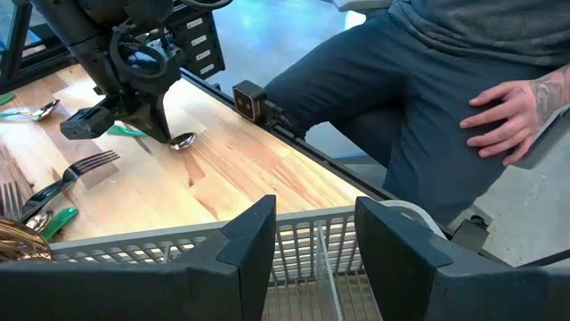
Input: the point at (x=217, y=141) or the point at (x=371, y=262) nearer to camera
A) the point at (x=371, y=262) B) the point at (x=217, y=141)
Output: A)
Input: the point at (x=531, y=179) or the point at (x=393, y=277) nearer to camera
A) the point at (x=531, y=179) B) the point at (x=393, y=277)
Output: B)
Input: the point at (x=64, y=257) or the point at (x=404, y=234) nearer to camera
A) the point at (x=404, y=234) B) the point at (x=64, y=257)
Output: A)
